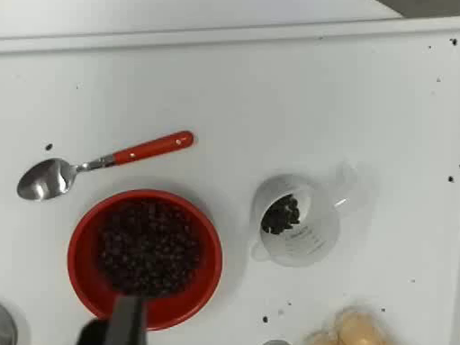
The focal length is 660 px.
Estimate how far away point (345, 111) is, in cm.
70.9
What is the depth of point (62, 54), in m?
0.664
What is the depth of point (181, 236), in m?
0.733
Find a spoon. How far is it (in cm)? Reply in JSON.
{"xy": [49, 178], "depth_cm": 71.5}
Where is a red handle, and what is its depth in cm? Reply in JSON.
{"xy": [176, 140], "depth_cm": 70.1}
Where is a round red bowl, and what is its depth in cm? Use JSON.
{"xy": [168, 309], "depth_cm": 76.0}
